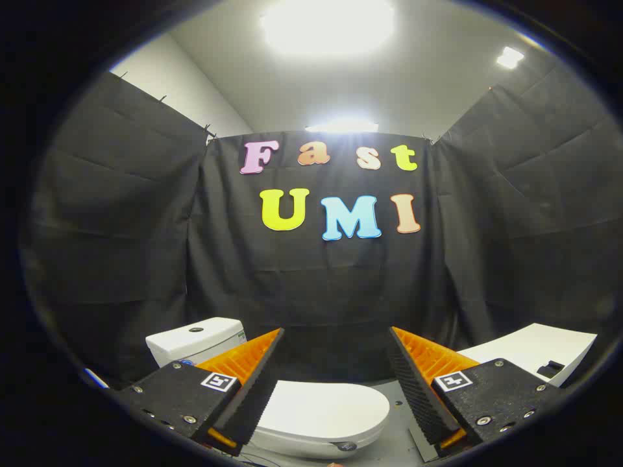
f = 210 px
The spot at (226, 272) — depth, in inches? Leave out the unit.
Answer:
46
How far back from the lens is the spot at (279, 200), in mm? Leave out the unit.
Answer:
1350
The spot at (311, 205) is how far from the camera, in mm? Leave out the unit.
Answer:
1306
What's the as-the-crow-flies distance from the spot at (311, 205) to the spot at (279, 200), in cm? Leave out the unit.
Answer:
22
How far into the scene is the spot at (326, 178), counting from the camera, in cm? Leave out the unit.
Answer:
138
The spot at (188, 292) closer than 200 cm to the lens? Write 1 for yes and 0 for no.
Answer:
1
